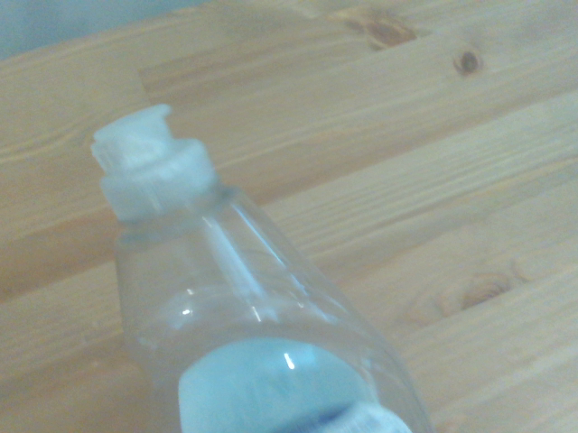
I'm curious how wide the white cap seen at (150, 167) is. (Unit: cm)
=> About 7 cm.
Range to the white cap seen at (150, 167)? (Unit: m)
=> Depth: 0.34 m.
